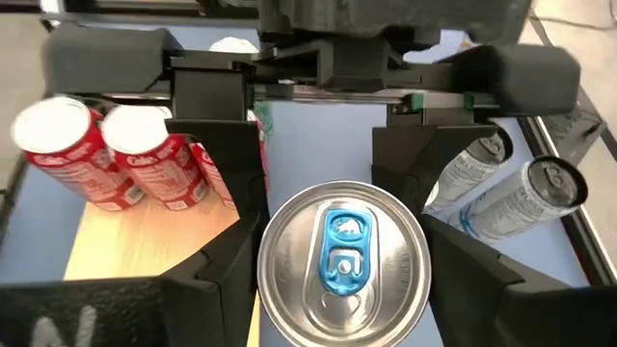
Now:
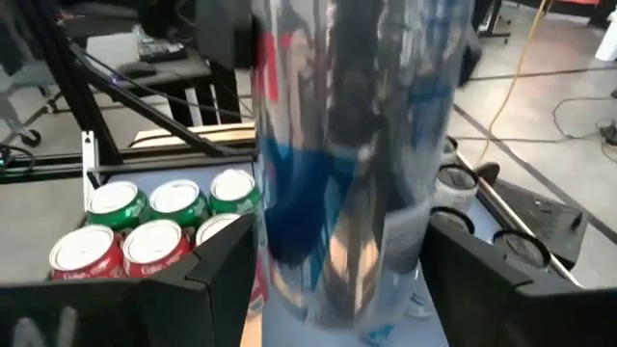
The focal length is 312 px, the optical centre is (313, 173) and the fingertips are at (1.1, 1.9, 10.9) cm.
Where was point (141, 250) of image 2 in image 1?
[125, 136]
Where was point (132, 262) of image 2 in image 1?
[117, 151]
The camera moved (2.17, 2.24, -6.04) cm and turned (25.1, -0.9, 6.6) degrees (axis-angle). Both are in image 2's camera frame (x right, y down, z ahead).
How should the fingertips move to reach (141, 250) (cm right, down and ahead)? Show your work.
In image 1: (125, 136)
Lens distortion: small
Without the rotation = (125, 136) rotated by (-25.1, 0.9, -6.6) degrees = (125, 299)
Disparity in y = 299 - 250 = 49 px
Pixels from centre = 299 - 173 = 126 px
Depth = (focal length · move down - pixels from centre · move ahead) / disparity = (312 · 2.24 - 126 · (-6.04)) / 49 = (698.88 - (-761.04)) / 49 = 1459.92 / 49 = 29.8 cm
Right of the camera ≈ -16.6 cm
Down from the camera ≈ 7.4 cm
From the fingertips = (right, down, depth) - fingertips = (-16.6, 7.4, 29.8) - (1.1, 1.9, 10.9) = (-17.7, 5.5, 18.9) cm
Between the fingers? no
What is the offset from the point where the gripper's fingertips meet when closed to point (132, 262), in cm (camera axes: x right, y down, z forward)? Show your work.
In image 1: (117, 151)
Lens distortion: small
Without the rotation = (117, 151) rotated by (-25.1, 0.9, -6.6) degrees = (114, 318)
Disparity in y = 318 - 262 = 56 px
Pixels from centre = 318 - 173 = 145 px
Depth = (focal length · move down - pixels from centre · move ahead) / disparity = (312 · 2.24 - 145 · (-6.04)) / 56 = (698.88 - (-875.8)) / 56 = 1574.68 / 56 = 28.1 cm
Right of the camera ≈ -16.4 cm
Down from the camera ≈ 8.1 cm
From the fingertips = (right, down, depth) - fingertips = (-16.4, 8.1, 28.1) - (1.1, 1.9, 10.9) = (-17.5, 6.2, 17.2) cm
Between the fingers? no
